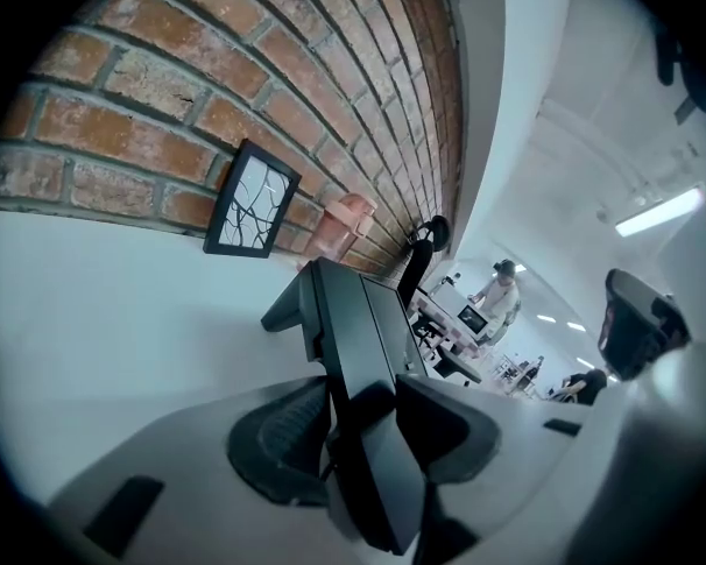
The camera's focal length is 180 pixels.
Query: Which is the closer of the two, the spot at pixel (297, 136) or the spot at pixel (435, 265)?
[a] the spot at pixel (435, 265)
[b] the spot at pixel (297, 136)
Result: [b]
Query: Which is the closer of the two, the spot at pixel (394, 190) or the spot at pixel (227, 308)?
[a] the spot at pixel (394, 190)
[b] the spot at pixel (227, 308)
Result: [b]
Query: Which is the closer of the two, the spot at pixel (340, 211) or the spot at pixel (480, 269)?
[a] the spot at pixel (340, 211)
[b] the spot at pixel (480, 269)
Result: [a]
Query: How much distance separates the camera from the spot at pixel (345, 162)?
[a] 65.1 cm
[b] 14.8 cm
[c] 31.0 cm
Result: [c]
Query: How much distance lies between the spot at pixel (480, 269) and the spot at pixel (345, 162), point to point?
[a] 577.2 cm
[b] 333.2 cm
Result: [b]
